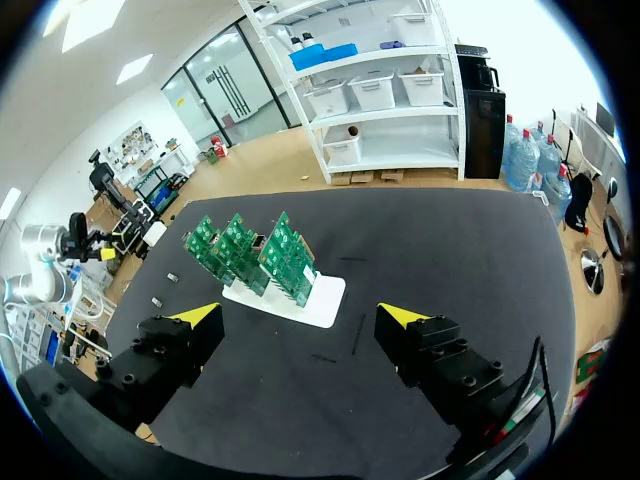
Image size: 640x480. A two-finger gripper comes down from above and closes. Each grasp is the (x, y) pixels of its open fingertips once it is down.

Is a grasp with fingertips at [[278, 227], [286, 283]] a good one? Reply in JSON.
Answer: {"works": false, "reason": "slips"}

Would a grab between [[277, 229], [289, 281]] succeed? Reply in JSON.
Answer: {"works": false, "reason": "slips"}

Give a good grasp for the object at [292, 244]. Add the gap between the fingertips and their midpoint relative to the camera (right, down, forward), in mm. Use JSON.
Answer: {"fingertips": [[265, 281], [299, 226]], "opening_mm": 77, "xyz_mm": [-26, 21, 228]}

